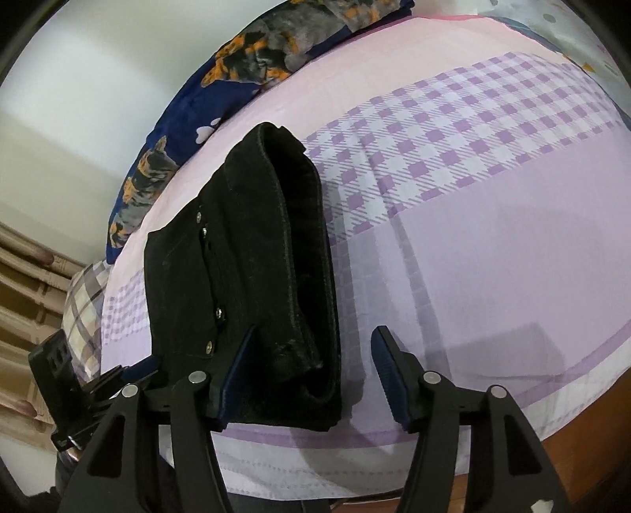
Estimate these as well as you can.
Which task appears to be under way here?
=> Folding or handling clothing
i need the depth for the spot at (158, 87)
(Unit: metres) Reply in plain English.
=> Roughly 0.369 m.
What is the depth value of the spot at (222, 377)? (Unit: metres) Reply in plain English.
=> About 0.075 m.
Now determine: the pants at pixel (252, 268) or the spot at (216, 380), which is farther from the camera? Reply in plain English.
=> Looks like the pants at pixel (252, 268).
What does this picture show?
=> A folded black garment with metal buttons lies on a lavender and white sheet, with black gripper jaws in the foreground.
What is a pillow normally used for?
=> It supports a person's head while they rest or sleep.
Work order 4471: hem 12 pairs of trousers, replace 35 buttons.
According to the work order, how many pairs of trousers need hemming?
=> 12 pairs
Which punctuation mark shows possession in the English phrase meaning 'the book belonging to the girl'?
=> The apostrophe
